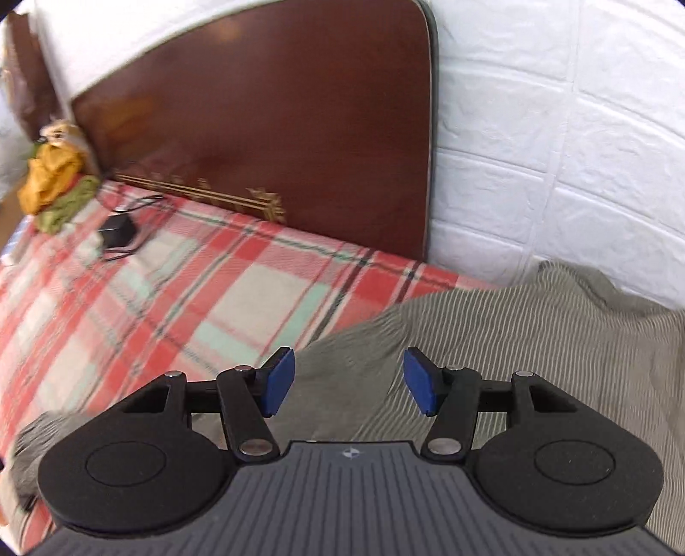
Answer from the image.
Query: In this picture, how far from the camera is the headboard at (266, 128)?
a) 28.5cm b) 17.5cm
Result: a
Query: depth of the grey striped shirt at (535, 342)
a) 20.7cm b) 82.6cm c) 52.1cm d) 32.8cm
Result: a
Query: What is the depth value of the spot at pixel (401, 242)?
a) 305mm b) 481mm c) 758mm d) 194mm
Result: a
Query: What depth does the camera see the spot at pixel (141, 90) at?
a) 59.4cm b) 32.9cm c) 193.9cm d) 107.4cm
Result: b
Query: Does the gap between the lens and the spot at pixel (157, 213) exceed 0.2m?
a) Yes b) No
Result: a
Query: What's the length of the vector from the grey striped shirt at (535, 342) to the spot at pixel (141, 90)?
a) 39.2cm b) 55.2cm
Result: b
